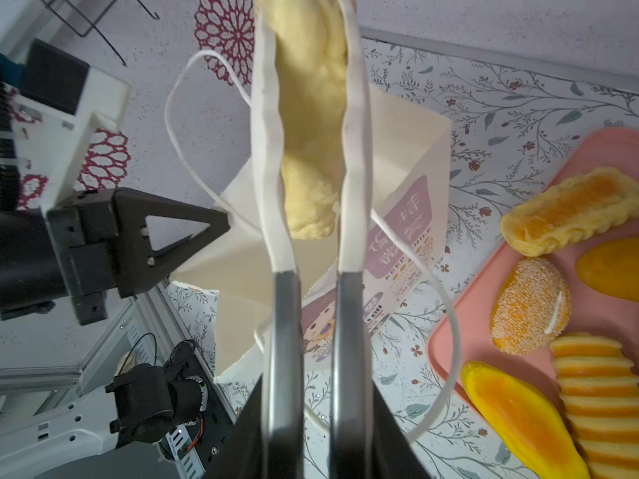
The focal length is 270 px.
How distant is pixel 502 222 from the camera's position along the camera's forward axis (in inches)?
13.34

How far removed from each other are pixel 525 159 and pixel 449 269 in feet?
0.618

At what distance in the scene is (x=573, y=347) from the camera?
280 mm

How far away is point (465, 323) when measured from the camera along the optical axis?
0.352 metres

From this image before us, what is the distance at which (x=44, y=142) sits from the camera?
0.495 ft

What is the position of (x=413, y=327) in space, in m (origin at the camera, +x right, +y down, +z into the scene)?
(0.131, 0.115, 0.379)

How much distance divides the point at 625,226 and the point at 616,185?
4.8cm

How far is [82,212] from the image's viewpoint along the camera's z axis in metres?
0.144

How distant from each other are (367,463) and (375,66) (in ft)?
2.112

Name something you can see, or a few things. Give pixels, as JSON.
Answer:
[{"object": "held bread", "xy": [309, 124]}]

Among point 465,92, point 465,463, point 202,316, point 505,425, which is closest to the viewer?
point 505,425

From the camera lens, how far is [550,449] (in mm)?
261

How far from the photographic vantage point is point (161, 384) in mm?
381

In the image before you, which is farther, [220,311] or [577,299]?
[577,299]

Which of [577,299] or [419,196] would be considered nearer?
[419,196]

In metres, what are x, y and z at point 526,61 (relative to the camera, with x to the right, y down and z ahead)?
(0.343, -0.277, 0.440)

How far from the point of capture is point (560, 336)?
1.026 feet

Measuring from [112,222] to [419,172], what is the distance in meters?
0.188
